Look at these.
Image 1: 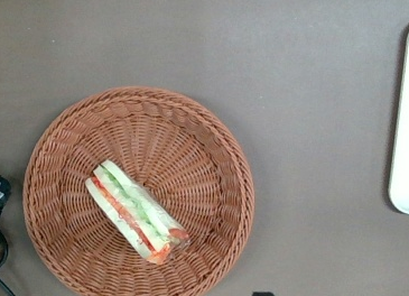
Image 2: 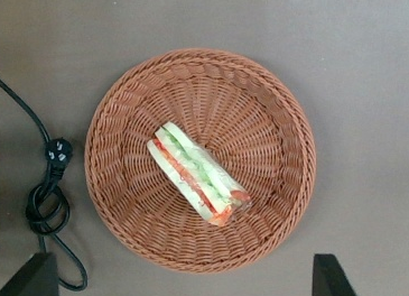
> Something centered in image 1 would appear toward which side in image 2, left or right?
right
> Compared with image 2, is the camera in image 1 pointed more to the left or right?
right
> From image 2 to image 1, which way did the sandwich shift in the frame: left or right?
left
